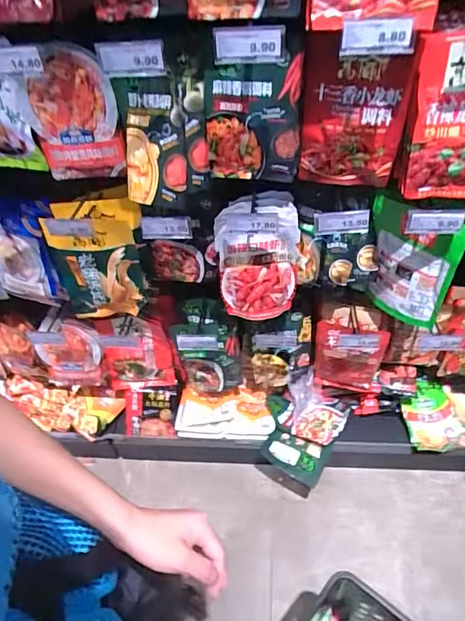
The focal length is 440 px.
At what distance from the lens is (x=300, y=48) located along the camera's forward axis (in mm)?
745

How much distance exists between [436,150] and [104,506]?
75.9 cm

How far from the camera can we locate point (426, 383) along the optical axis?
1410mm

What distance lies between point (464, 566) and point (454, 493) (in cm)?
20.3

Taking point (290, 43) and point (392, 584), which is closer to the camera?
point (290, 43)

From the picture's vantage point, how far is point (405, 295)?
1039 millimetres

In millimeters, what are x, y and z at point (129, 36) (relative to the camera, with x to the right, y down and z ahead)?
(-166, -443, 717)

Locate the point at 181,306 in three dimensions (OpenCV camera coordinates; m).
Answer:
(-0.153, -0.013, 1.326)

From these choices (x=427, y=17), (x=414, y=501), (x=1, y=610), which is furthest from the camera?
(x=414, y=501)

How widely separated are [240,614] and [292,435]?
492 millimetres

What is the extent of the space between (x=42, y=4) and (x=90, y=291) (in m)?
0.608

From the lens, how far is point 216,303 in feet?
4.149

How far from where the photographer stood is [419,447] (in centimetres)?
131.9

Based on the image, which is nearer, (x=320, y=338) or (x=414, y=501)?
(x=320, y=338)

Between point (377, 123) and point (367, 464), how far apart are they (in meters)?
1.051

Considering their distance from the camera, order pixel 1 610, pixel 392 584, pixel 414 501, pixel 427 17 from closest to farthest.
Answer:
pixel 1 610 < pixel 427 17 < pixel 392 584 < pixel 414 501

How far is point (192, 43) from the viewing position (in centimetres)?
76.1

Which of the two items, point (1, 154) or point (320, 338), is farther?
point (320, 338)

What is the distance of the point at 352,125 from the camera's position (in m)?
0.823

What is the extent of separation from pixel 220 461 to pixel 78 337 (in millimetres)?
623

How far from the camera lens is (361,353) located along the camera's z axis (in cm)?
118.3

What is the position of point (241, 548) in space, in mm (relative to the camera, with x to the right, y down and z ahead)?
(26, 707, 1319)

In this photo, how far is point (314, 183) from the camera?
0.960 metres
